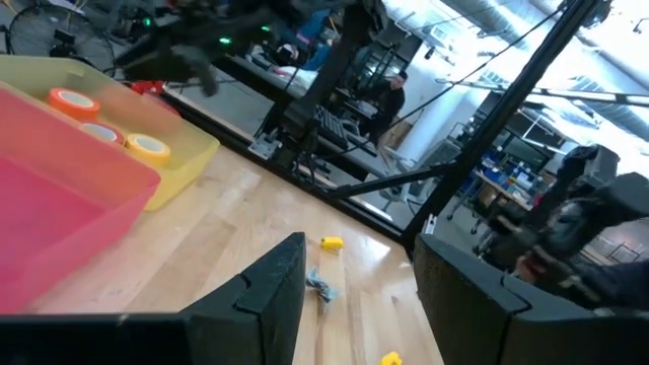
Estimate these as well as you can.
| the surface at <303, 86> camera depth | 1077 mm |
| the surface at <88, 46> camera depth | 2188 mm |
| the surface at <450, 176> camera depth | 760 mm |
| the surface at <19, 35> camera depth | 2049 mm |
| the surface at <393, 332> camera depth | 471 mm |
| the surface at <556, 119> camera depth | 4738 mm |
